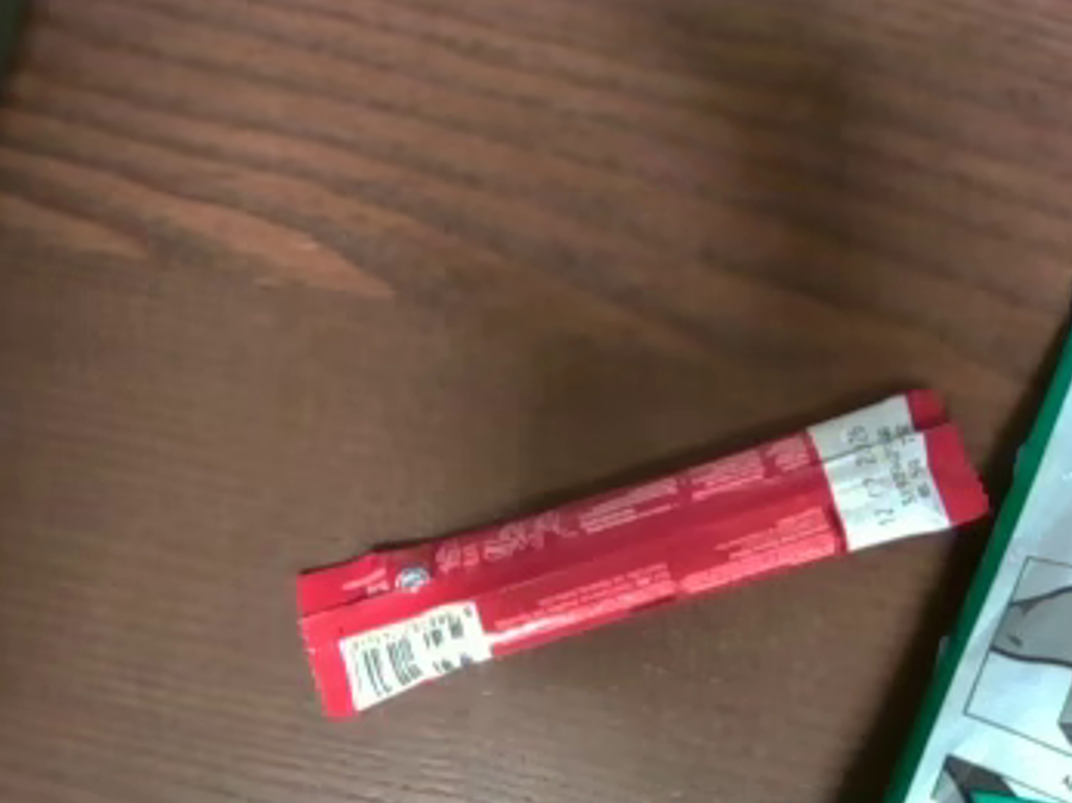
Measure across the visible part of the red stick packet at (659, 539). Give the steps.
Physical size ≈ 15.6 cm
Edge pixels: (306, 650), (958, 446)
Size in pixels = √((958 - 306)² + (650 - 446)²) = 683 px
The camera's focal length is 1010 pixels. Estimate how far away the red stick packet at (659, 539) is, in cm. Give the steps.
Depth = focal length × physical size / size in pixels = 1010 × 15.6 / 683 = 23.1 cm
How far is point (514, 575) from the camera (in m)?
0.225
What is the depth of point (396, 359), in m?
0.239
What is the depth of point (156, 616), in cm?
23.2
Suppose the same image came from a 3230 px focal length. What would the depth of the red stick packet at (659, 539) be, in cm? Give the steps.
Depth = focal length × physical size / size in pixels = 3230 × 15.6 / 683 = 73.8 cm
